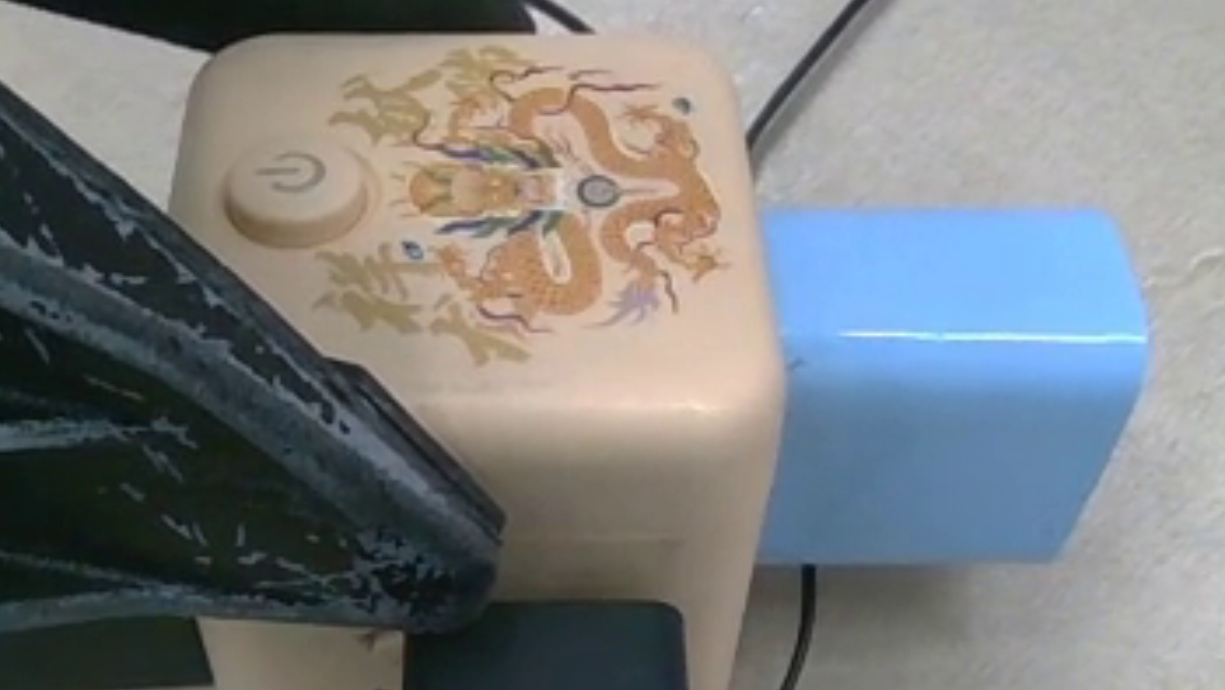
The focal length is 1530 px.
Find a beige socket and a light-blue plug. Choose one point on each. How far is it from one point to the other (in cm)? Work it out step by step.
Beige socket: pixel (467, 194), depth ≈ 14.0 cm
Light-blue plug: pixel (964, 313), depth ≈ 15.5 cm
Difference across the image ≈ 5.0 cm
Depth difference = 15.5 - 14.0 = 1.5 cm
Total distance = sqrt(difference across the image^2 + depth difference^2) = sqrt(5.0^2 + 1.5^2) = 5.2 cm
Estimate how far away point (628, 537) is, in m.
0.135
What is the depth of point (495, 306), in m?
0.132
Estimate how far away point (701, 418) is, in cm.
12.7
